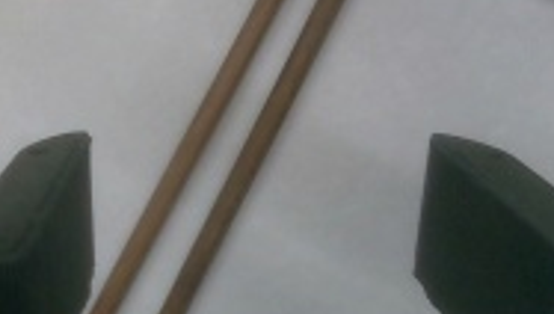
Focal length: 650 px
(1) How far away does the spot at pixel (164, 10) sit from the point where this was shot? No need to be exact.
Solution: Seen from the camera, the spot at pixel (164, 10) lies at a depth of 7 inches.
(2) Camera distance of the spot at pixel (164, 134)? No need to be exact.
Solution: The camera sees the spot at pixel (164, 134) at a depth of 7 inches.
(3) Range to the spot at pixel (282, 288)? No need to be exact.
Solution: The camera depth at the spot at pixel (282, 288) is 6 inches.
(4) I want to know how far the spot at pixel (90, 60) is from the camera. No need to be exact.
Solution: The spot at pixel (90, 60) is at a depth of 7 inches.
(5) Please tell me the depth of the spot at pixel (265, 214) as seen from the camera. No need to be exact.
Solution: The photo places the spot at pixel (265, 214) at a depth of 6 inches.
(6) How far off is the spot at pixel (176, 4) from whoever took this picture? No need to be exact.
Solution: The distance between the camera and the spot at pixel (176, 4) comes out to 7 inches.
(7) Find the depth of the spot at pixel (312, 179). No need to be exact.
Solution: The spot at pixel (312, 179) lies at roughly 7 inches from the camera.
